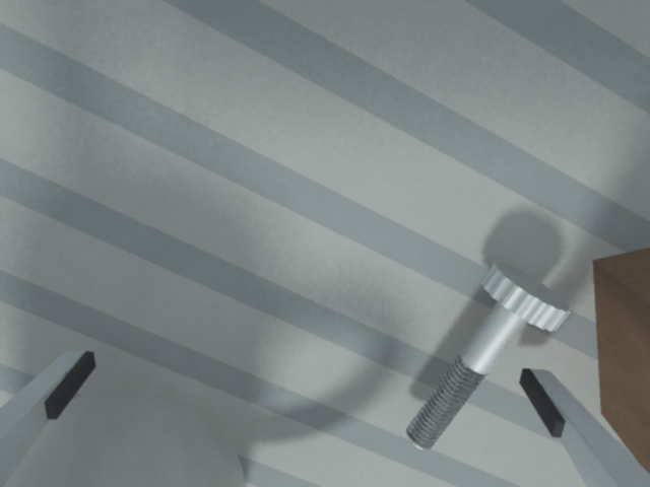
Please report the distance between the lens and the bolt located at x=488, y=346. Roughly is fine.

about 11 cm

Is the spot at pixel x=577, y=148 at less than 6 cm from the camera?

no

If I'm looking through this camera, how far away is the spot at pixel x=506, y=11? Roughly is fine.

about 10 cm

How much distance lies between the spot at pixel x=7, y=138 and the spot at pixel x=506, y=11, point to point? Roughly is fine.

about 11 cm

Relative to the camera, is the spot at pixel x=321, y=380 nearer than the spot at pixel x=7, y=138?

no

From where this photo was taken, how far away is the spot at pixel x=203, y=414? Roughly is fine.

about 13 cm

